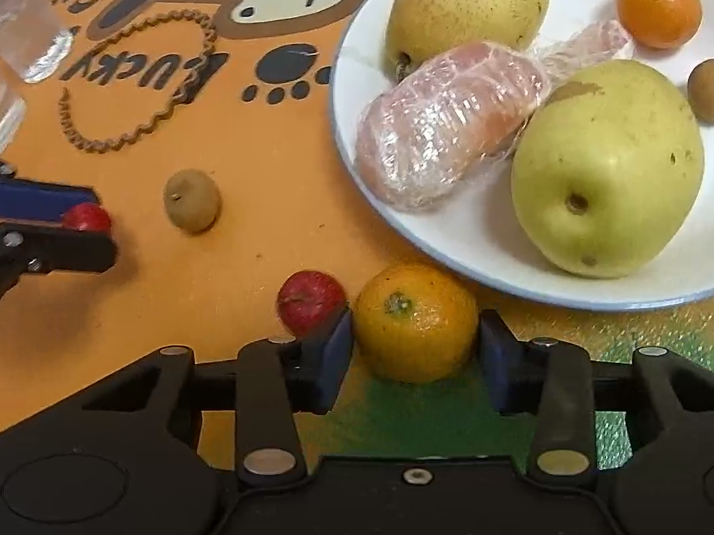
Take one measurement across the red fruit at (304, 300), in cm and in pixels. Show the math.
Physical size: about 2.5 cm
Opposite edges: (278, 317), (337, 280)
Size in the image = sqrt((337 - 278)^2 + (317 - 280)^2) = 70 px
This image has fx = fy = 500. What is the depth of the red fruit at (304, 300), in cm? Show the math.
Depth = focal length * physical size / size in the image = 500 * 2.5 / 70 = 17.9 cm
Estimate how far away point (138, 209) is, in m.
0.233
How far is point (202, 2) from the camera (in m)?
0.325
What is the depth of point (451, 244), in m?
0.150
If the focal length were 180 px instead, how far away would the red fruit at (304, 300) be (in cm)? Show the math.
Depth = focal length * physical size / size in the image = 180 * 2.5 / 70 = 6.4 cm
